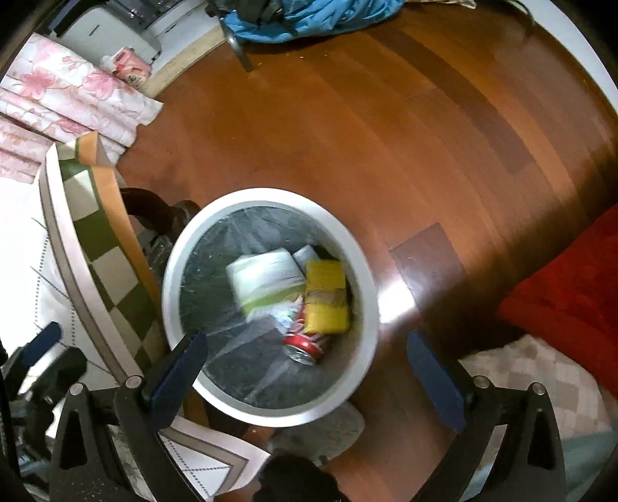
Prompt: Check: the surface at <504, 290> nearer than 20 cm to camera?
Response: no

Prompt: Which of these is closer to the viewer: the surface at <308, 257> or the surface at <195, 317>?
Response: the surface at <195, 317>

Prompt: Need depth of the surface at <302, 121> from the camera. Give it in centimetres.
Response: 51.2 cm

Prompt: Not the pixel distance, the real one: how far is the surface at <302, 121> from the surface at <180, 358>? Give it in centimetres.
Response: 57.9 cm

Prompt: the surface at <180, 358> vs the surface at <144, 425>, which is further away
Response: the surface at <180, 358>

